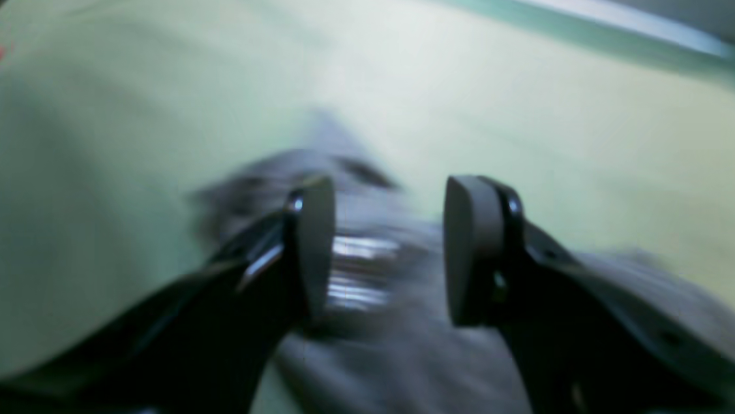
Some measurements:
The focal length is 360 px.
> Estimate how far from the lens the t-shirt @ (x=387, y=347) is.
Estimated at 21.4 cm.
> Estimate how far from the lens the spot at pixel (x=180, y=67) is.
Estimated at 33.0 cm.
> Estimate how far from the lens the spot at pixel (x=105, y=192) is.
Estimated at 25.7 cm.
